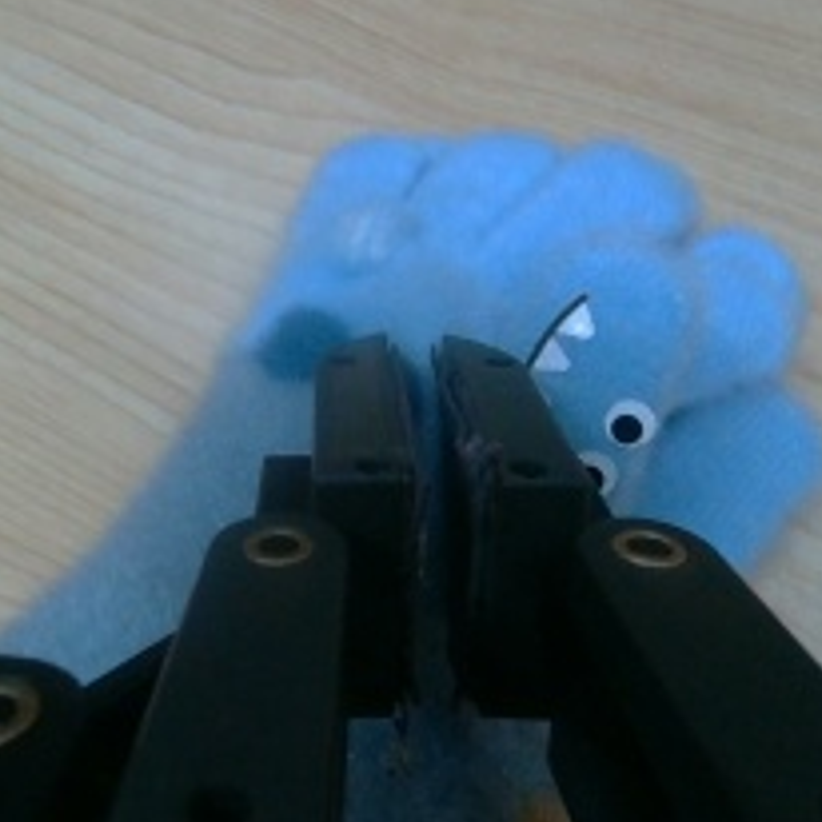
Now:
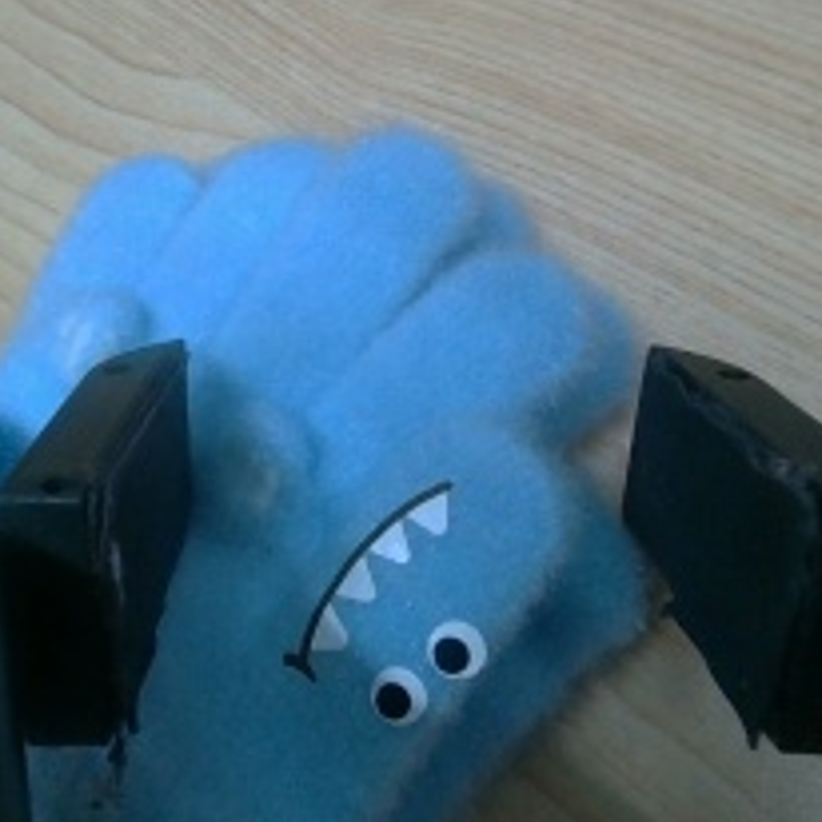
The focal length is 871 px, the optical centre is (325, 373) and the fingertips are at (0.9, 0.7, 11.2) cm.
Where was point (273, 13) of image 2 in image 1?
[367, 22]
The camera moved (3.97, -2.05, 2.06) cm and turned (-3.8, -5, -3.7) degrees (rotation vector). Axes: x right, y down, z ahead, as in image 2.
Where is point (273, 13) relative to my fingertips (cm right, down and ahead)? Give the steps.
In image 1: (367, 22)
Lens distortion: small
Corrected for the turn = (367, 22) rotated by (3.8, 5, 3.7) degrees = (472, -45)
Disparity in x = 472 − 273 = 199 px
Pixels from centre = 472 − 325 = 147 px
Depth = (focal length × move right − pixels from centre × move ahead) ÷ disparity = (871 × 3.97 − 147 × 2.06) ÷ 199 = (3457.87 − 302.82) ÷ 199 = 3155.05 ÷ 199 = 15.9 cm
Right of the camera = (x − centre x) × depth ÷ focal length = (273 − 325) × 15.9 ÷ 871 = -0.9 cm
Down from the camera = (y − centre y) × depth ÷ focal length = (13 − 373) × 15.9 ÷ 871 = -6.6 cm
From the fingertips = (right, down, depth) − fingertips = (-0.9, -6.6, 15.9) − (0.9, 0.7, 11.2) = (-1.8, -7.3, 4.7) cm
Would closing now pinch that exact spot? no
